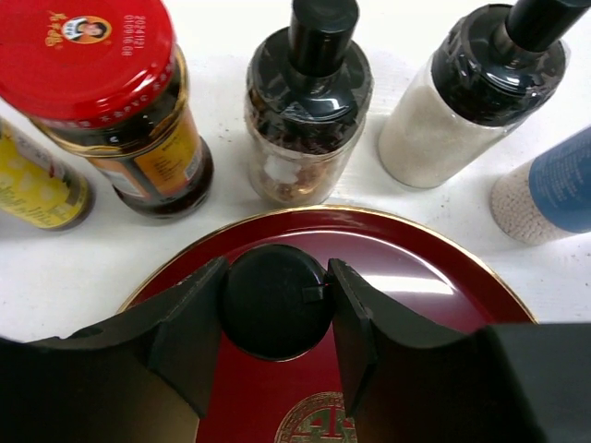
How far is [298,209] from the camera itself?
0.227 m

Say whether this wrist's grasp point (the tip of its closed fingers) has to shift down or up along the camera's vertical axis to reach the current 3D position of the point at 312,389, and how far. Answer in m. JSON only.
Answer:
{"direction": "down", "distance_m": 0.085}

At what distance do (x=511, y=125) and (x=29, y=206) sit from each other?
0.260 meters

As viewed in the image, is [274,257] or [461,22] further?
[461,22]

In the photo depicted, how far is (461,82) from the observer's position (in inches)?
6.77

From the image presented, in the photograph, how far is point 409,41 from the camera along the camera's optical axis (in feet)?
0.987

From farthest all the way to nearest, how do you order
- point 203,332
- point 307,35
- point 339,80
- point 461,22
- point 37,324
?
point 37,324
point 461,22
point 339,80
point 307,35
point 203,332

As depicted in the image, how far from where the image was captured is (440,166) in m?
0.233

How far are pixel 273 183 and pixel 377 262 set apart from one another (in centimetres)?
9.1

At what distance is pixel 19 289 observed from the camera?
22.7cm

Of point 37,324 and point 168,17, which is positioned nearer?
point 168,17

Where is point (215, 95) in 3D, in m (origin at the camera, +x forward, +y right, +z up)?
(0.272, -0.056, 0.100)

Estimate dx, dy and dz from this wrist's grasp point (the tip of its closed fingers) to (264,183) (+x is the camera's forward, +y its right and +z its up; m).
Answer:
(0.083, -0.011, 0.045)

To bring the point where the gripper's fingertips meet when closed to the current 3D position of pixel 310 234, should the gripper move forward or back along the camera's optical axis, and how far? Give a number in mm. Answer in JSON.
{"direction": "forward", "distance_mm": 98}

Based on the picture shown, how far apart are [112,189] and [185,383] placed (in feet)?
0.642

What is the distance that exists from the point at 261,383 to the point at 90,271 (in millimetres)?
132

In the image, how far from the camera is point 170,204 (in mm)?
218

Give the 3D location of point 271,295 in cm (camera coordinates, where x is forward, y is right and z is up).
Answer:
(12.3, -0.6, -2.4)

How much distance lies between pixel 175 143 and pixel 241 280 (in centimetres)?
8.2

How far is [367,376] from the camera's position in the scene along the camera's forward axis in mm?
76

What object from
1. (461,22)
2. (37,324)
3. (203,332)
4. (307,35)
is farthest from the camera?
(37,324)

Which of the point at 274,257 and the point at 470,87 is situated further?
the point at 470,87

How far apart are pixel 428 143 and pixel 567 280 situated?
15.6 centimetres

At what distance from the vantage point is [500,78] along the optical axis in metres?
0.163

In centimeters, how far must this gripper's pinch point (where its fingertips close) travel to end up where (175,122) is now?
7.8

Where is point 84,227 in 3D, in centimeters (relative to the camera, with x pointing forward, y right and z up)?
(24.0, -13.7, -0.1)

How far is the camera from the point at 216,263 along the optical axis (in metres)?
0.135
